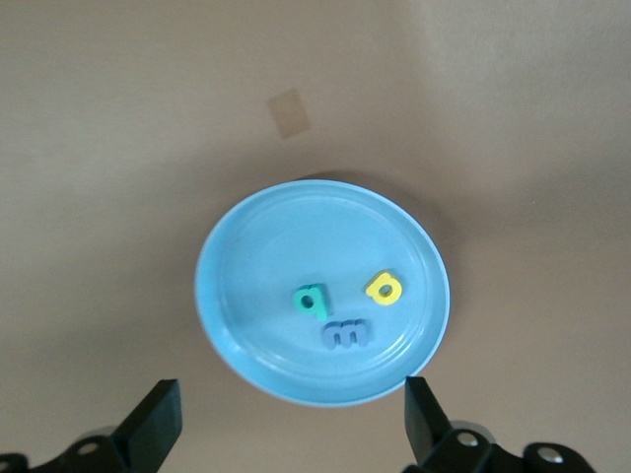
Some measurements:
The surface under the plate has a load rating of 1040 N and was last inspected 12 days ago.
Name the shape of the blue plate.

Round

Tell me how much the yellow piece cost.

I can't tell its price from the photo.

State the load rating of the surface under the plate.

1040 N

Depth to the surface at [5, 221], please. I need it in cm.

33.0

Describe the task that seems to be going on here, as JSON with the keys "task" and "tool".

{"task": "picking up or placing small letter-shaped pieces on a plate", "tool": "two-fingered gripper"}

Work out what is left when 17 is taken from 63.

46

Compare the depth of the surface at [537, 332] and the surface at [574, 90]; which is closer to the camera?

surface at [574, 90]

